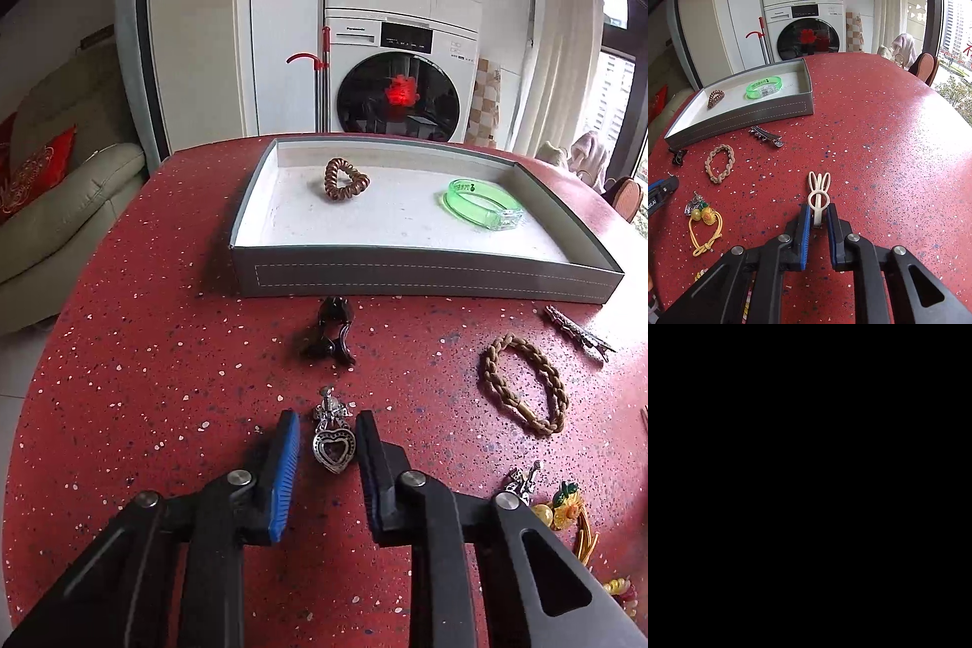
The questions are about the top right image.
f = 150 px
distance camera to the cream rabbit-shaped hair clip near (818, 193) ... 13.5 cm
nearer the camera, the spot at pixel (909, 77) or the spot at pixel (828, 200) ... The spot at pixel (828, 200)
depth reading for the spot at pixel (850, 73) ... 31.0 cm
the spot at pixel (814, 201) depth from viewpoint ... 13.5 cm
